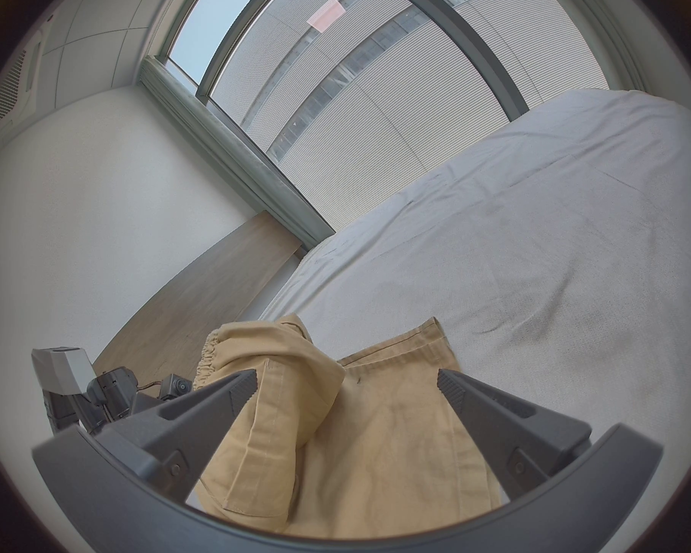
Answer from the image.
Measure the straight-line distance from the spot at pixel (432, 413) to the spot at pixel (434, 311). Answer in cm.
13.7
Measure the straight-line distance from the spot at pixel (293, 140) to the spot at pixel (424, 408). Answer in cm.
149.8
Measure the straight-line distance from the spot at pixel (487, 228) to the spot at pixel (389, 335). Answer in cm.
25.3
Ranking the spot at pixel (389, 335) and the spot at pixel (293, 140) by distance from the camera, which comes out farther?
spot at pixel (293, 140)
